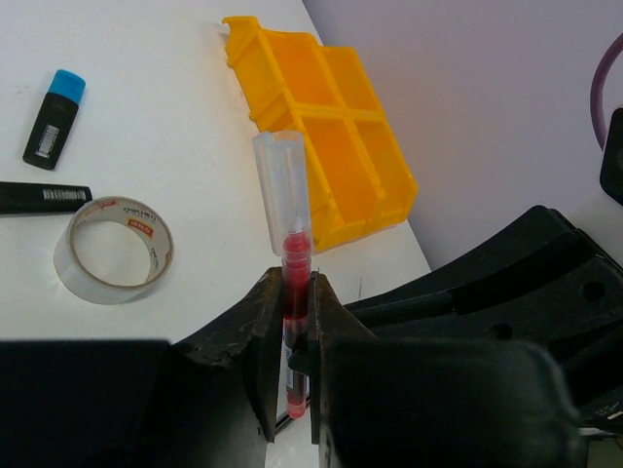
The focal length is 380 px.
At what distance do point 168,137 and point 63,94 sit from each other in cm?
11.0

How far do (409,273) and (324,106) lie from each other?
1.066 feet

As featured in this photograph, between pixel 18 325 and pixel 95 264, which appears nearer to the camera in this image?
pixel 18 325

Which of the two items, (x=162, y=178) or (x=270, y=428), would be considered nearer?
(x=270, y=428)

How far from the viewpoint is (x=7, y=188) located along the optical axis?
0.296 meters

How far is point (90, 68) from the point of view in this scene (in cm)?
40.1

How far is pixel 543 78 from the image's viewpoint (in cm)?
59.7

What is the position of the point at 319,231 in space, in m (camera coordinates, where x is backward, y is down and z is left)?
(-0.500, -0.008, -0.011)

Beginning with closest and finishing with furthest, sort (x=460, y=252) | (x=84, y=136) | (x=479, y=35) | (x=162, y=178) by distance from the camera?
(x=84, y=136) < (x=162, y=178) < (x=479, y=35) < (x=460, y=252)

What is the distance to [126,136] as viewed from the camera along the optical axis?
401 mm

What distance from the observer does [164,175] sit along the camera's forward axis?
1.365 ft

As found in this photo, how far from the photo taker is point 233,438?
63 mm

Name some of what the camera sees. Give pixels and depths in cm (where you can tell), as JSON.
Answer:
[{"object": "blue-capped marker", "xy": [49, 128], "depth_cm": 33.7}, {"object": "clear tape ring", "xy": [137, 217]}]

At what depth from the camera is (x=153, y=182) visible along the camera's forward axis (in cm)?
40.3

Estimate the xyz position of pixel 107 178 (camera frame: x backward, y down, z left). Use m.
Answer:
(-0.371, -0.057, 0.200)

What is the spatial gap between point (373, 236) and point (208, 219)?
1.004 feet

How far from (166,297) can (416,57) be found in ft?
2.036

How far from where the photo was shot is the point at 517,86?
0.620 m
